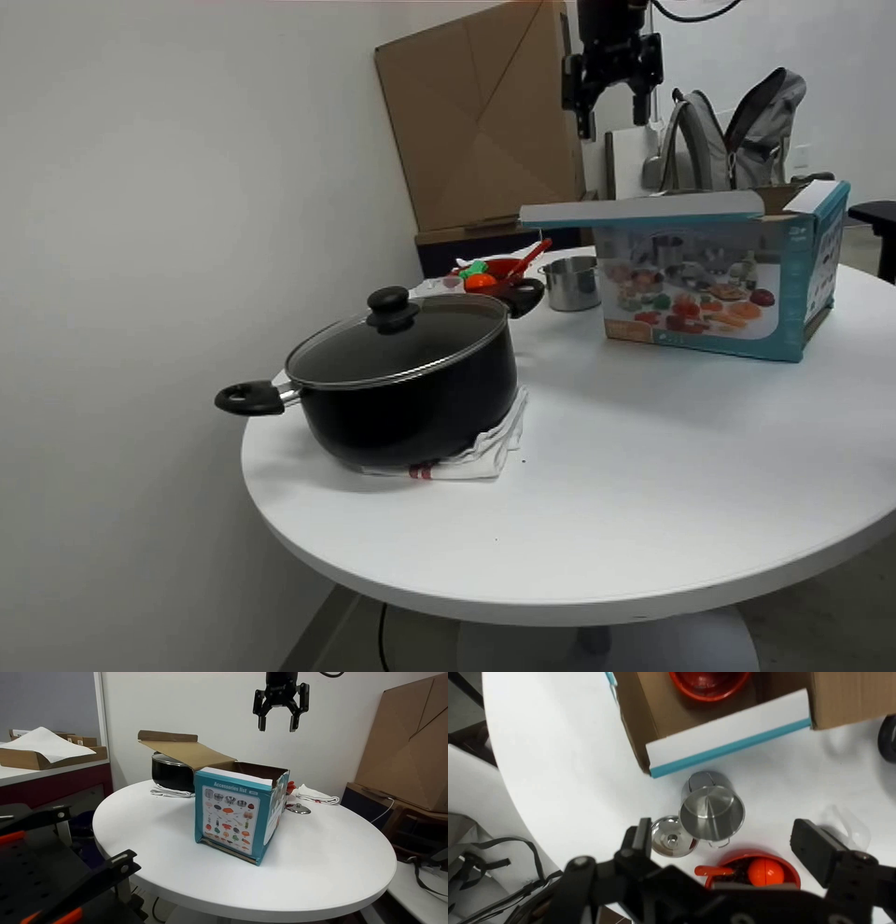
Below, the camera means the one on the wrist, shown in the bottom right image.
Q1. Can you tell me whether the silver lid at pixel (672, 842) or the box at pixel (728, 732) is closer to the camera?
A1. box

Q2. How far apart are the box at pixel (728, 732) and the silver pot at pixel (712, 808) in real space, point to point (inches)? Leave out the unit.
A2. 8.9

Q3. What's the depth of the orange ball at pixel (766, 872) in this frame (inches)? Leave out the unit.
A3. 16.7

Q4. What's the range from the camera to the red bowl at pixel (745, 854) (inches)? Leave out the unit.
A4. 16.7

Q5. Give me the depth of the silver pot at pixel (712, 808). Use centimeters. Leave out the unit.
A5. 43.3

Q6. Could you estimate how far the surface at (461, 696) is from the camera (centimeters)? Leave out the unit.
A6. 110.7

